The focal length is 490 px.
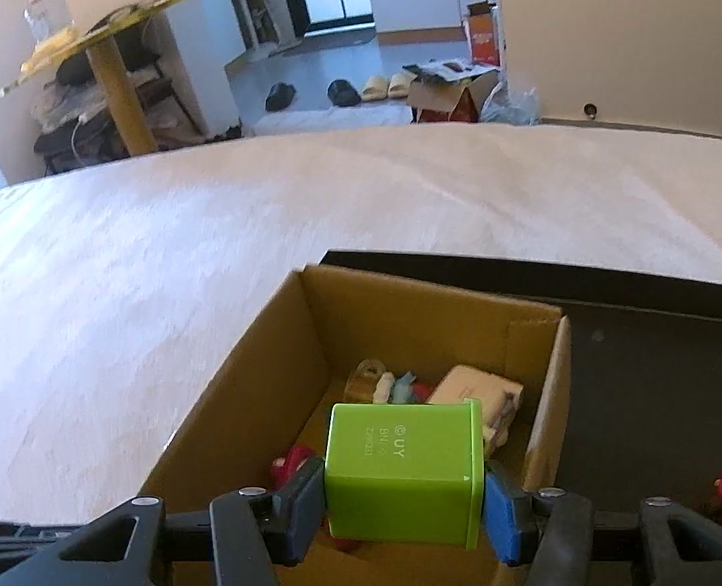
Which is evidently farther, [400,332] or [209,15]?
[209,15]

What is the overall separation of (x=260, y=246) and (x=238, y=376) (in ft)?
0.861

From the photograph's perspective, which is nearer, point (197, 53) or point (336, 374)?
point (336, 374)

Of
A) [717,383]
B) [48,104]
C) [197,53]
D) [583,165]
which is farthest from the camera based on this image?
[197,53]

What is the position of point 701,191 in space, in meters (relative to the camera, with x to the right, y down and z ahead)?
(0.333, -0.112, 0.403)

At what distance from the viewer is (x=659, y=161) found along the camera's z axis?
452 mm

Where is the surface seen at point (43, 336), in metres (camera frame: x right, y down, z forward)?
(-0.352, 0.037, 0.465)

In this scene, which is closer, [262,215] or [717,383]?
[717,383]

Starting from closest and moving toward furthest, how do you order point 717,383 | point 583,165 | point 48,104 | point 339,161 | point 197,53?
point 717,383, point 583,165, point 339,161, point 48,104, point 197,53

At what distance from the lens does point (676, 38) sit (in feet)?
3.472

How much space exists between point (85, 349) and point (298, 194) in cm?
27.8

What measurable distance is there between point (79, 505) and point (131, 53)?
5.071 ft

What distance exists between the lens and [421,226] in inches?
17.74

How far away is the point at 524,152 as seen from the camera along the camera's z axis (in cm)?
51.4

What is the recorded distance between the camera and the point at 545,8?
3.805 feet

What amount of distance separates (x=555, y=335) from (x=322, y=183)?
0.383m

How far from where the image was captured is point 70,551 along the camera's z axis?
63 mm

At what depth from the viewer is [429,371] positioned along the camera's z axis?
276mm

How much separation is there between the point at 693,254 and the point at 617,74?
1.154 meters

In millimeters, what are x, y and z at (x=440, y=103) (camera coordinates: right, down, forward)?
(228, -576, 1412)

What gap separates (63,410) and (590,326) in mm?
431

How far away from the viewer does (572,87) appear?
1.292 meters

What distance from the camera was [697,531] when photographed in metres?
0.063
